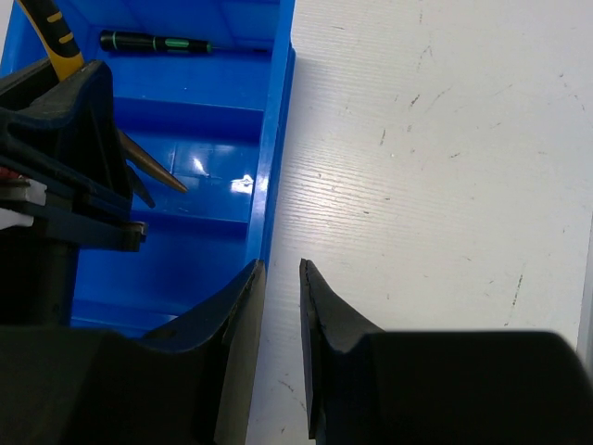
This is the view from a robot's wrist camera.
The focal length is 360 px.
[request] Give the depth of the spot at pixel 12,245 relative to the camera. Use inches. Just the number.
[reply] 4.8
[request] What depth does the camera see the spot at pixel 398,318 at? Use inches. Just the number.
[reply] 12.1
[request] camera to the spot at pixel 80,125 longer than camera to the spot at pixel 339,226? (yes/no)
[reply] No
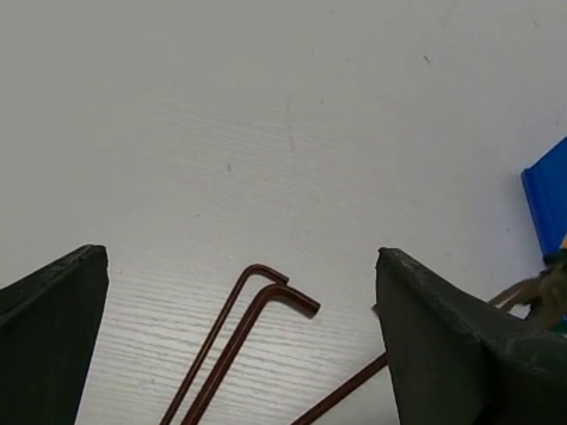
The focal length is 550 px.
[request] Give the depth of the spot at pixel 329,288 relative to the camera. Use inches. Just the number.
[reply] 17.1
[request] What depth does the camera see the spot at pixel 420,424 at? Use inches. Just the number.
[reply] 4.4
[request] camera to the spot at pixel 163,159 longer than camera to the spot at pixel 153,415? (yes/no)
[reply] Yes
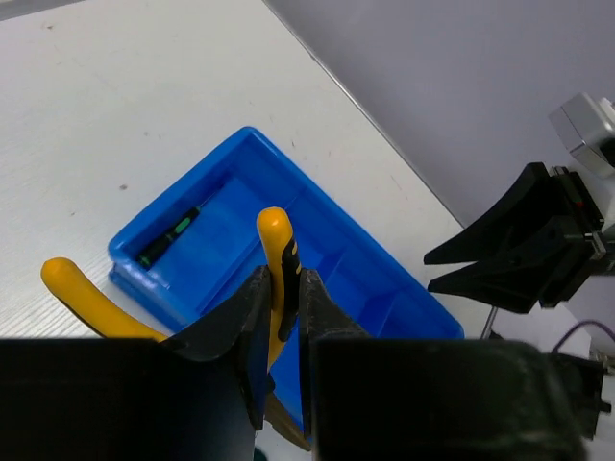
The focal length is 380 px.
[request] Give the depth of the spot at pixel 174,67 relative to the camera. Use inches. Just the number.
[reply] 18.9
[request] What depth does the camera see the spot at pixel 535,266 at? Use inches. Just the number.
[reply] 10.8
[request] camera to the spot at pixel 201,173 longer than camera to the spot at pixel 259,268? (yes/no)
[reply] Yes
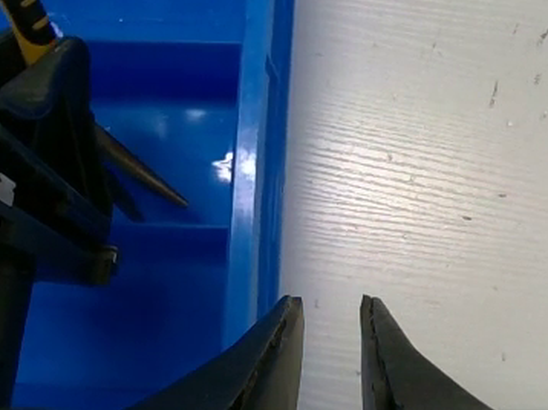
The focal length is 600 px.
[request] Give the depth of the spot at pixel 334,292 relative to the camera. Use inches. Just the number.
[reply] 12.2
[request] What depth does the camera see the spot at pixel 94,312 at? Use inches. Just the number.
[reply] 12.9
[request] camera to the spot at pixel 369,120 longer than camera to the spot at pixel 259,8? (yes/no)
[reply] Yes
